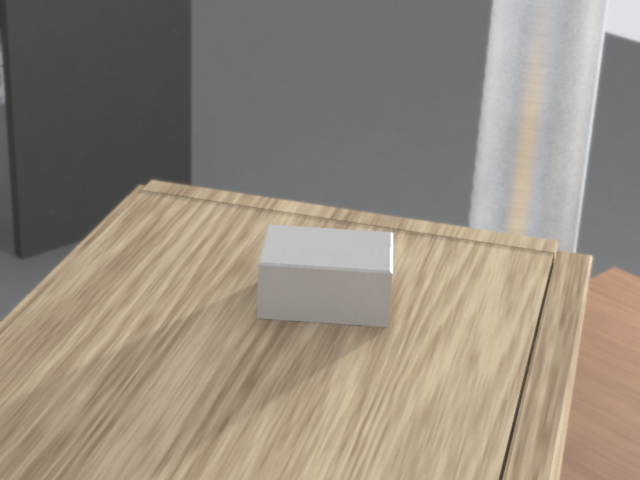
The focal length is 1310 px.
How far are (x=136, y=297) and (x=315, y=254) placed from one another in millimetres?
67

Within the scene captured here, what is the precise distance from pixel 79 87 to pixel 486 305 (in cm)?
316.5

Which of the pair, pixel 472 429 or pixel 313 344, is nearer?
pixel 472 429

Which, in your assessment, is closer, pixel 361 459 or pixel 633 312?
pixel 361 459

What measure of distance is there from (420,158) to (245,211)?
3.879 meters

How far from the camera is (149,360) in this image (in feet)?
1.405

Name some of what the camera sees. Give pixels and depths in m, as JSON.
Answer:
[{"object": "block", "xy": [325, 276], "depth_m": 0.446}]

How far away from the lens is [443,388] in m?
0.421

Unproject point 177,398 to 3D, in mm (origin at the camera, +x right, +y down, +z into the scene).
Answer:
(-44, 49, 409)

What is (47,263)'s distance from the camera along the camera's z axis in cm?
358.6

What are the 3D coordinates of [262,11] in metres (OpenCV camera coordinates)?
(-0.258, -1.026, 5.880)

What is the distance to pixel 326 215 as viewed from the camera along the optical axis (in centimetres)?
53.5

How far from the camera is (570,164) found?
80.8cm

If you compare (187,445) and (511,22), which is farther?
(511,22)

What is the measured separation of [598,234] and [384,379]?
357.9cm

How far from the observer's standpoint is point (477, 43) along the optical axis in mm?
5585

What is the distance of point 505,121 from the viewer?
2.635 ft

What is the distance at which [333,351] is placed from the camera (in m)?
0.438
